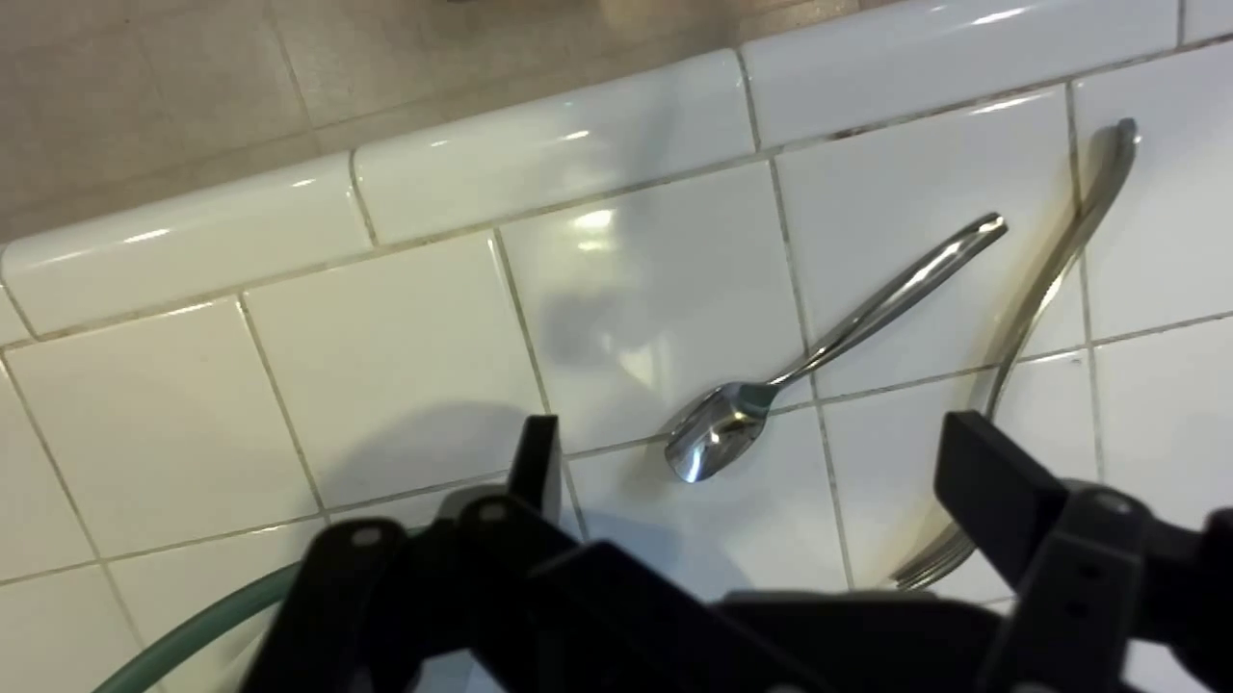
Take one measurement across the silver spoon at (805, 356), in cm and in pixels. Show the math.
Actual size ≈ 14.0 cm
Opposite edges: (672, 468), (939, 244)
Apparent size = √((939 - 672)² + (468 - 244)²) = 349 px
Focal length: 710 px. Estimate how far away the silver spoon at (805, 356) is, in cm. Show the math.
Depth = focal length × actual size / apparent size = 710 × 14.0 / 349 = 28.5 cm
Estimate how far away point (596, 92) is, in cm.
27.9
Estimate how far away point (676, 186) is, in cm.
28.0
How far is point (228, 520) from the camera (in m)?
0.326
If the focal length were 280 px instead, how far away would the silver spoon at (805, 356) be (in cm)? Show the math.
Depth = focal length × actual size / apparent size = 280 × 14.0 / 349 = 11.2 cm
